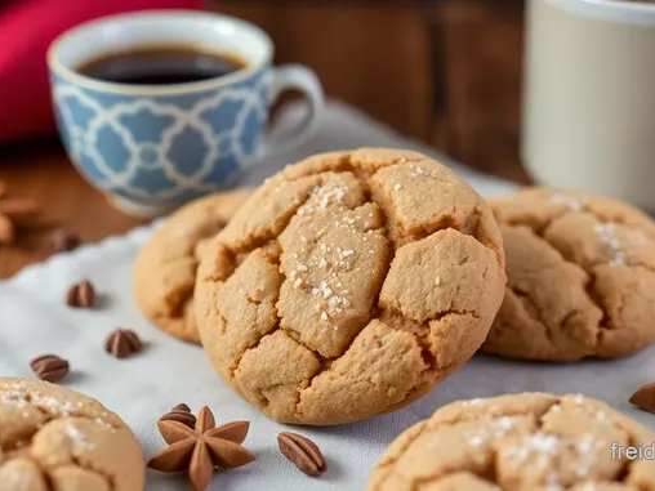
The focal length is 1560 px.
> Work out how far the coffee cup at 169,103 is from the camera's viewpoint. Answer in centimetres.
approx. 51.1 centimetres
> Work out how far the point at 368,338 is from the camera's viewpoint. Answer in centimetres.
approx. 41.1 centimetres
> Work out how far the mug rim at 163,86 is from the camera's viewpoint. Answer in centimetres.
approx. 52.0 centimetres
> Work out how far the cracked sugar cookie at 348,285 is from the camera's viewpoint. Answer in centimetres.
approx. 41.6 centimetres
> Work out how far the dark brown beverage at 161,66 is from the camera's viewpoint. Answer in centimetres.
approx. 54.3 centimetres
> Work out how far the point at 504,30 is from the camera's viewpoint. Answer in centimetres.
approx. 69.3 centimetres
